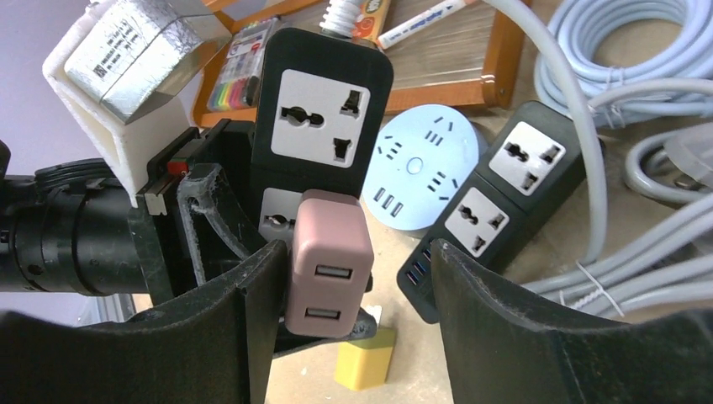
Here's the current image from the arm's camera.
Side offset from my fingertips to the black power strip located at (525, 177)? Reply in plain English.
The lateral shift required before the jaws line up with the black power strip located at (525, 177) is 9.9 cm right.

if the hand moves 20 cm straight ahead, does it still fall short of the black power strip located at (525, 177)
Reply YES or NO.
NO

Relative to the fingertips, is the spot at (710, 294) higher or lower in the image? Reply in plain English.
The spot at (710, 294) is lower in the image.

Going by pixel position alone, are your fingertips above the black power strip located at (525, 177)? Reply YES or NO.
NO.

